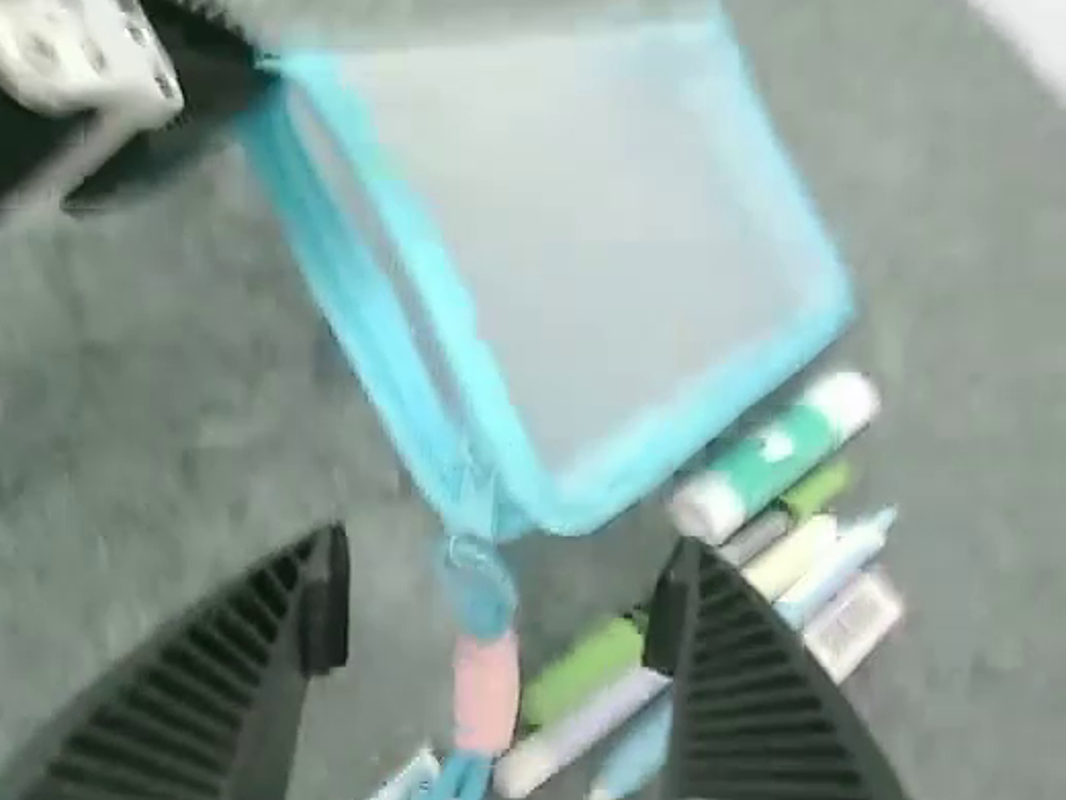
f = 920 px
(1) Would the barcoded eraser at <858, 618> be cut away before the middle if you cropped the photo bit by bit from its right side?
Solution: yes
(2) Which side of the barcoded eraser at <858, 618>, left or right as the camera sees it, would you poke so that it slides closer to the blue pen at <641, 751>?
Solution: right
